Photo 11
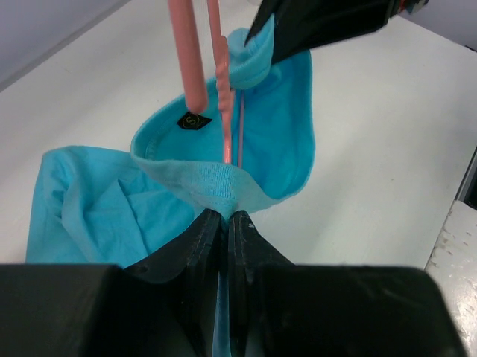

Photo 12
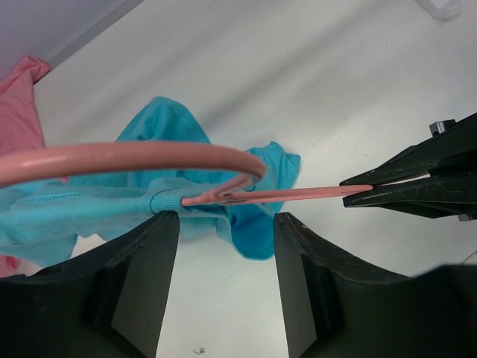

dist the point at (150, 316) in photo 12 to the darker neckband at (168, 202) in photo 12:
2.5in
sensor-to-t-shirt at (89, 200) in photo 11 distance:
15.5in
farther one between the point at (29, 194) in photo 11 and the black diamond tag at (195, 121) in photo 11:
the point at (29, 194) in photo 11
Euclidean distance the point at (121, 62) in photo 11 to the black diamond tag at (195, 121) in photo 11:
16.2in
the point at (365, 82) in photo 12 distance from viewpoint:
19.3in
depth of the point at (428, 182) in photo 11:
17.9in
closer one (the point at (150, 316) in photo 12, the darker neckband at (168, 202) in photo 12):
the point at (150, 316) in photo 12
